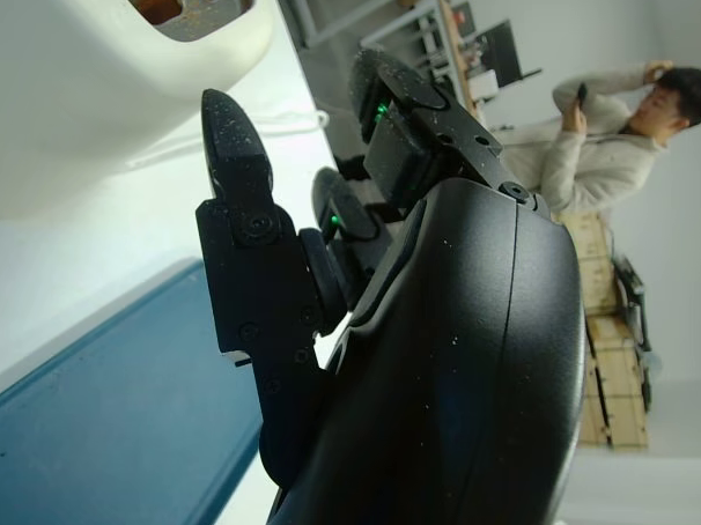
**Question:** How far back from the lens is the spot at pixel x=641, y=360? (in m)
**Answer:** 2.145m

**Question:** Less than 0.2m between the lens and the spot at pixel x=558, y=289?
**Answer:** yes

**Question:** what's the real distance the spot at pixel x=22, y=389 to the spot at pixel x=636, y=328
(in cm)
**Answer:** 277.5cm

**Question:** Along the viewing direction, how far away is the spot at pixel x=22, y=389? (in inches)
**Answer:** 6.8in

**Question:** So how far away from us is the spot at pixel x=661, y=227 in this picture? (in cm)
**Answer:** 226.2cm

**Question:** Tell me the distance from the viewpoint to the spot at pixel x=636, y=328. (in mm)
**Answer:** 2165mm

